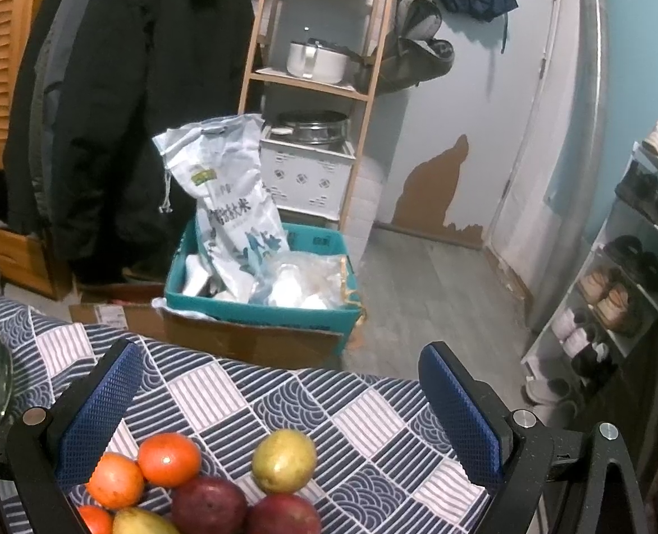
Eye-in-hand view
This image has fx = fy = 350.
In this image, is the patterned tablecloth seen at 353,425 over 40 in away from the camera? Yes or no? no
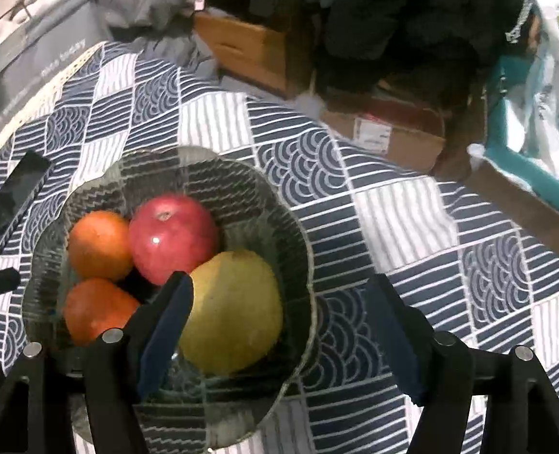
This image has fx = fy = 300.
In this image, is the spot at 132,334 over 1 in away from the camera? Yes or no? yes
